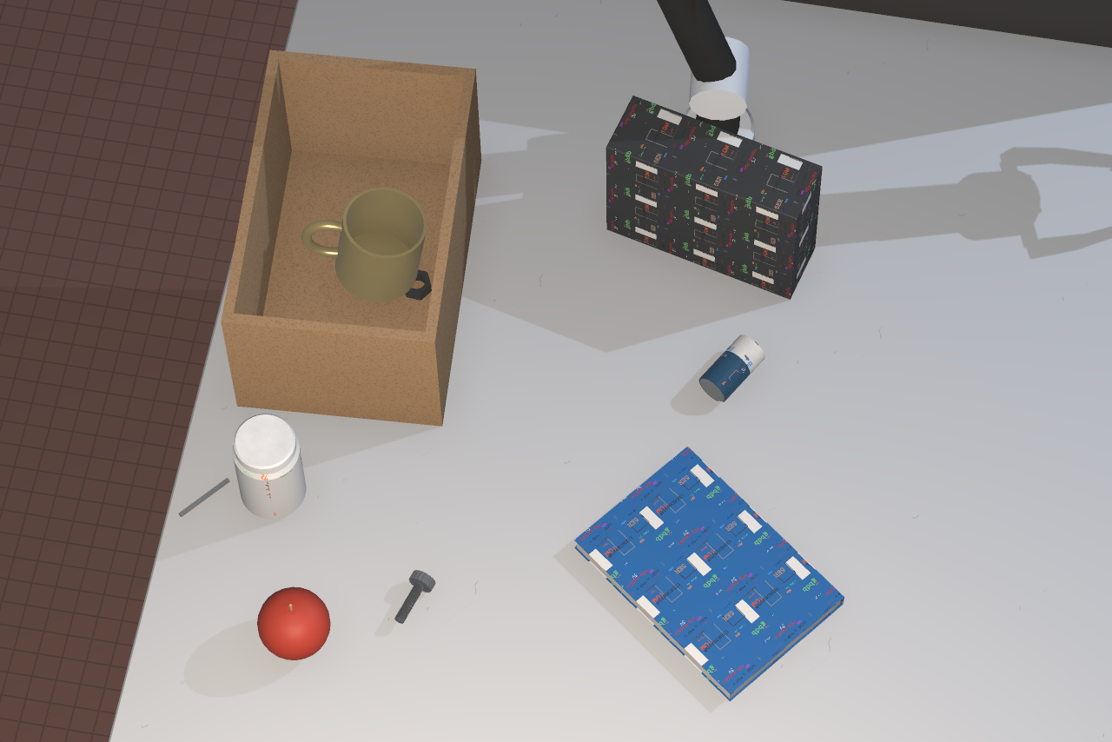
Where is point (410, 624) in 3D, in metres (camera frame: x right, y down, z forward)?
(-0.136, 0.237, 3.610)

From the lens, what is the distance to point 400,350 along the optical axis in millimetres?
3579

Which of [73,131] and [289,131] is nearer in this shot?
[289,131]

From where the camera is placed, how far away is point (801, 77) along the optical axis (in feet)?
12.749

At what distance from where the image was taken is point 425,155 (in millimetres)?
3831

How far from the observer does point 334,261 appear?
149.26 inches

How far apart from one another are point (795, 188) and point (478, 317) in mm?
347

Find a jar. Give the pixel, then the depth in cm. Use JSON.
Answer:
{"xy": [268, 467], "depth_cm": 356.8}

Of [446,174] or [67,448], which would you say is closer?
[446,174]

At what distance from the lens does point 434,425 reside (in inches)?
145.94

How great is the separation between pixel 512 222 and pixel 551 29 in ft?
0.753

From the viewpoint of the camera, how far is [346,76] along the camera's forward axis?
3716mm

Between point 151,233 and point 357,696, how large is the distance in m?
1.292

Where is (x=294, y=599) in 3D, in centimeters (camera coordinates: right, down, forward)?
(-24.2, 21.0, 355.7)

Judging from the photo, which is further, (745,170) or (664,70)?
(664,70)

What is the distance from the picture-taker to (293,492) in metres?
3.627

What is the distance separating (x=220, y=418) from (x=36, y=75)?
125.2 cm

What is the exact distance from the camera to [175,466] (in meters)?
4.588

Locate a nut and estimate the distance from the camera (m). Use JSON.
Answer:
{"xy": [423, 289], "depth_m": 3.759}
